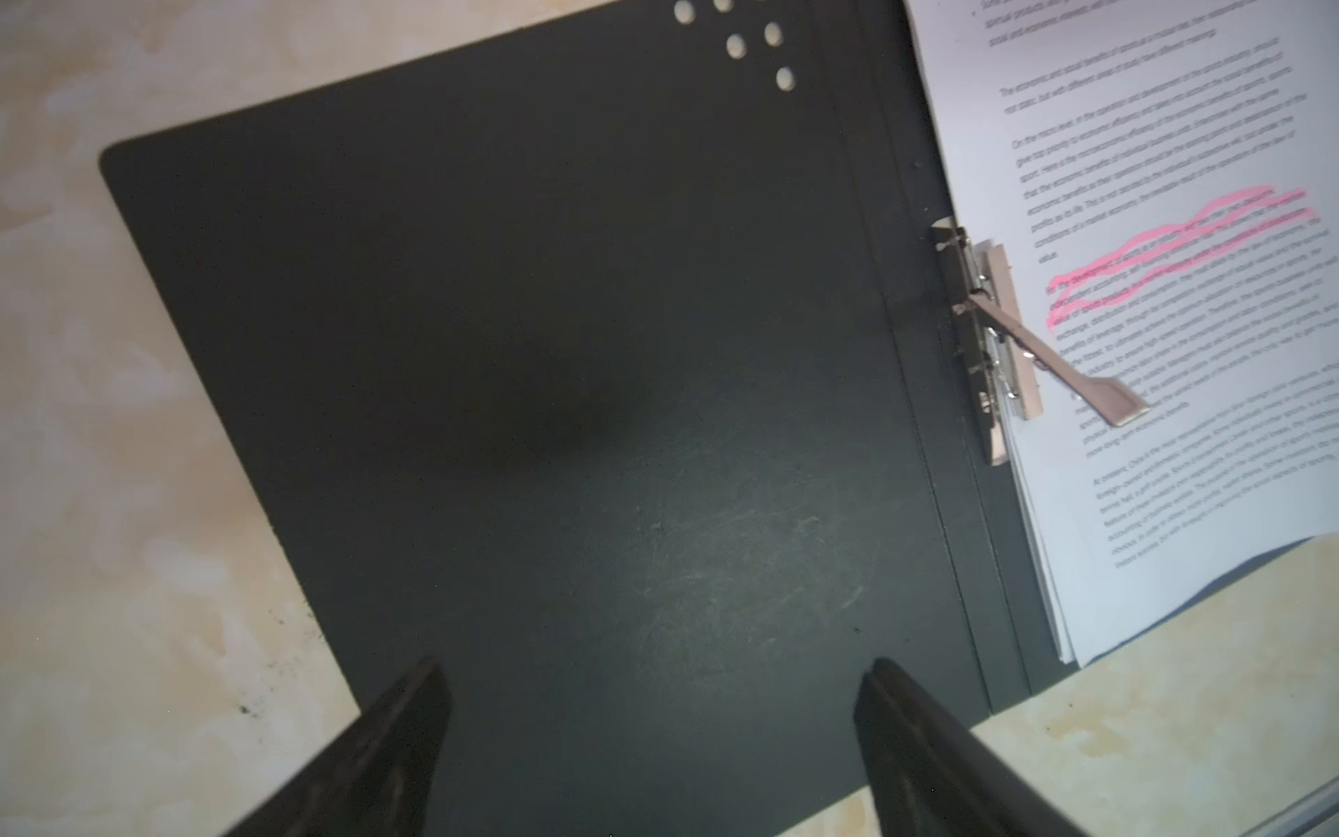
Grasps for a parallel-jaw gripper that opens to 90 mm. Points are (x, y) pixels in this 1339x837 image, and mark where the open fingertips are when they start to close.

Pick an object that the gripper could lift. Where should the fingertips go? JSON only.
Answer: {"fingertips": [[971, 393], [1080, 340]]}

